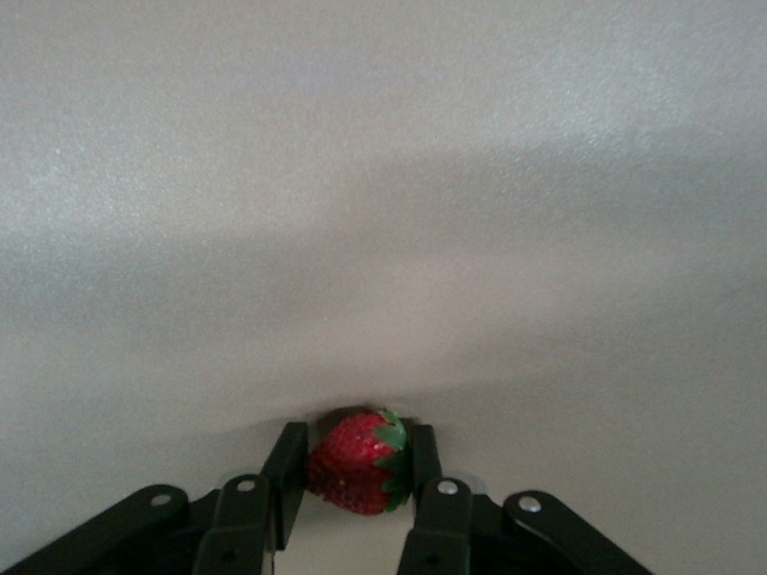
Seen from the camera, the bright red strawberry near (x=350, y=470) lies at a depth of five inches.
